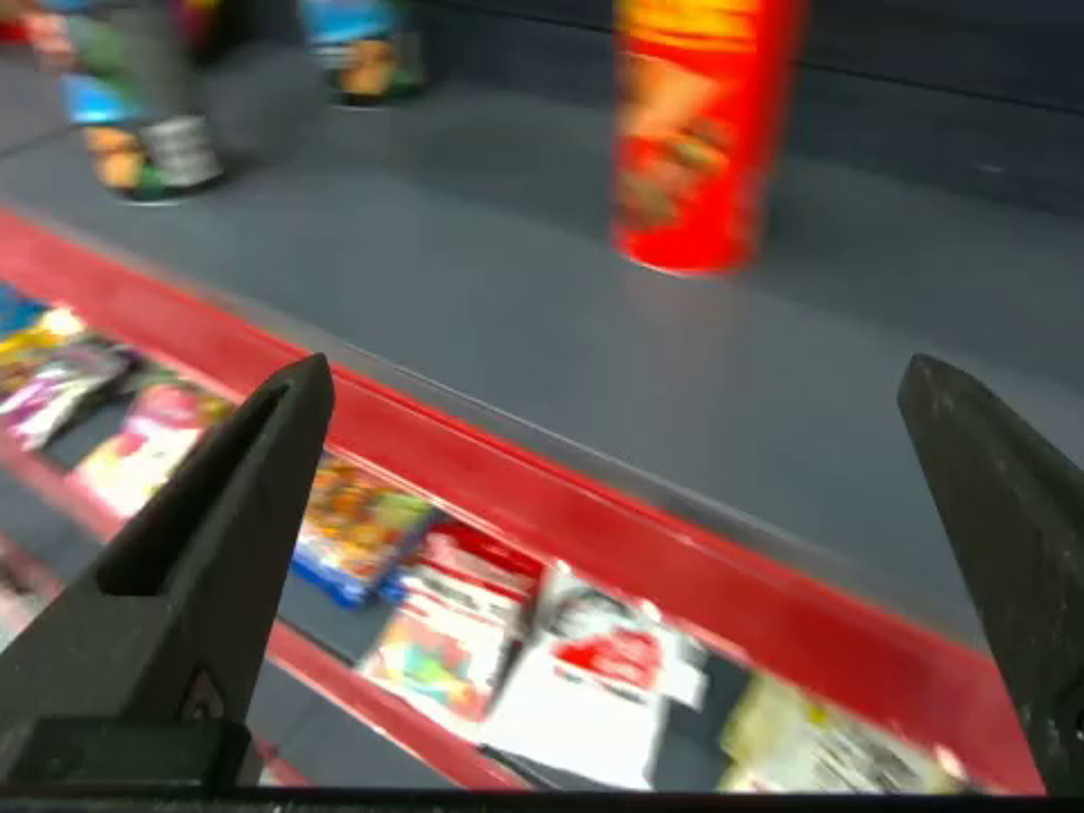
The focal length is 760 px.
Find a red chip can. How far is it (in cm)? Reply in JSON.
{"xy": [705, 48], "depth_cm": 29.8}
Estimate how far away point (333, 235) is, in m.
0.40
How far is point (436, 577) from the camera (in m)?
0.69
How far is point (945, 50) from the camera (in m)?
0.41
